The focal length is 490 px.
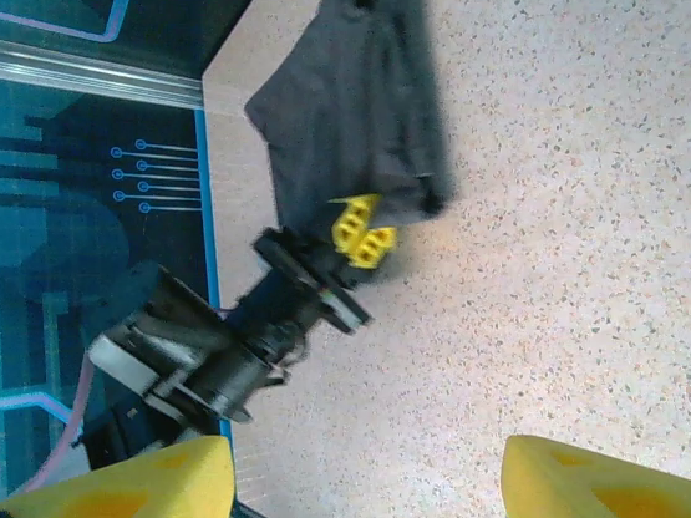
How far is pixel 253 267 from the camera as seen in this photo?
0.68 m

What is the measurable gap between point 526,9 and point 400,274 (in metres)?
0.22

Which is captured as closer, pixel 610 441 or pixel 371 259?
pixel 610 441

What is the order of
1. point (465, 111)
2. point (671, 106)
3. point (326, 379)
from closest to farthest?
1. point (671, 106)
2. point (465, 111)
3. point (326, 379)

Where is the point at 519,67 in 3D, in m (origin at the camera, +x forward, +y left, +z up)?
(0.322, -0.115, 0.126)

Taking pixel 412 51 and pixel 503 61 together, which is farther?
pixel 412 51

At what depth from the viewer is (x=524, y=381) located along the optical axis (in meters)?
0.32

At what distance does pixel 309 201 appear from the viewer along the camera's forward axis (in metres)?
0.47

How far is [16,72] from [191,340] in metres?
0.67

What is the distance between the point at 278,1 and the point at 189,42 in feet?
0.75

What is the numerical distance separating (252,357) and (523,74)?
0.860ft

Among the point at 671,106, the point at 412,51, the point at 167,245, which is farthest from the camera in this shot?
the point at 167,245

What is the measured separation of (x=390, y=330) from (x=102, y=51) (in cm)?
66.0

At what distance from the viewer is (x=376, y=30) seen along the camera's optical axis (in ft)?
1.29

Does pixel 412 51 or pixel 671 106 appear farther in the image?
pixel 412 51

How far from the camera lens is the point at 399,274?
42.4 cm

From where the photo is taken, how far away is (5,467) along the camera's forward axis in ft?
2.21

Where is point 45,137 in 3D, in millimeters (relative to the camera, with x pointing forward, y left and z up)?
(770, 465, 188)

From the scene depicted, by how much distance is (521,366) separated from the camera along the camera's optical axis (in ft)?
1.05

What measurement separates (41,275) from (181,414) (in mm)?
554

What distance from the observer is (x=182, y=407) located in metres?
0.32

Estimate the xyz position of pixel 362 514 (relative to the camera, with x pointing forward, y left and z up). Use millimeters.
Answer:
(472, -17, -254)

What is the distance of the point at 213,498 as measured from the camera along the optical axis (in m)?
0.08
